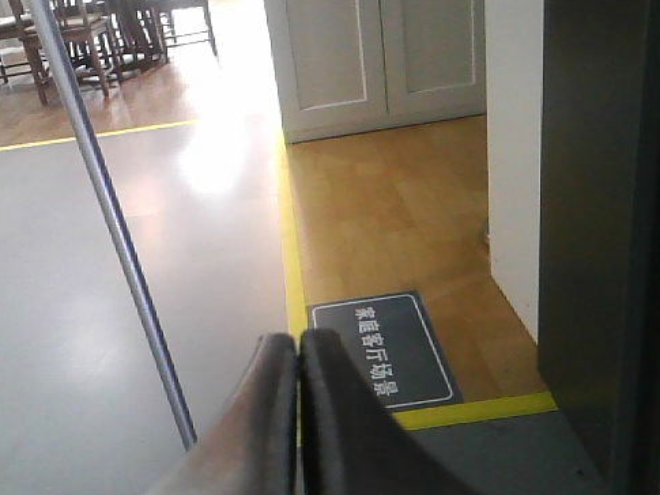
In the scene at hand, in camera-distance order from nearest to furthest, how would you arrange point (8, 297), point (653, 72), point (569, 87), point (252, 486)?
1. point (252, 486)
2. point (653, 72)
3. point (569, 87)
4. point (8, 297)

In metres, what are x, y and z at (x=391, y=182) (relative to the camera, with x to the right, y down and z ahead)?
(0.222, -0.237, 2.458)

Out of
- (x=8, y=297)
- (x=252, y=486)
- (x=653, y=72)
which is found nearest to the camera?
(x=252, y=486)

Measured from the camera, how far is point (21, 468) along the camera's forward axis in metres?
1.45

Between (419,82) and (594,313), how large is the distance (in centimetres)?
193.9

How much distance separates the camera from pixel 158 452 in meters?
1.44

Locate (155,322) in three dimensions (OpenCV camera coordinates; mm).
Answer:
(-247, 107, 951)

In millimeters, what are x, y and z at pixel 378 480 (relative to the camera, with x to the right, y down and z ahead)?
(5, 25, 74)

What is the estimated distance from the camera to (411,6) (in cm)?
272.8

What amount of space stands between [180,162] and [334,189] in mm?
865

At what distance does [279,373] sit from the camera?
0.328 feet

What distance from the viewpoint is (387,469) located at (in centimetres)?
7.6

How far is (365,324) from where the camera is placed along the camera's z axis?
1.74m

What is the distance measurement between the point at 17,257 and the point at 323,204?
109.6cm

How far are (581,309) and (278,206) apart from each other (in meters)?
1.40

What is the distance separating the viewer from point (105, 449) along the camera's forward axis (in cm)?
146.9

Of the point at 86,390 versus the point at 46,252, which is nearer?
the point at 86,390

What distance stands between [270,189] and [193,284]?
2.162 ft

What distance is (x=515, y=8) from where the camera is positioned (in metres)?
1.33

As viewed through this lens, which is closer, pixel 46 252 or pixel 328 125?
pixel 46 252

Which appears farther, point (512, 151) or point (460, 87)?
point (460, 87)

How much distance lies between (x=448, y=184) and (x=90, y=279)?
1249mm

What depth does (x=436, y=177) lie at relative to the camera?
8.011ft
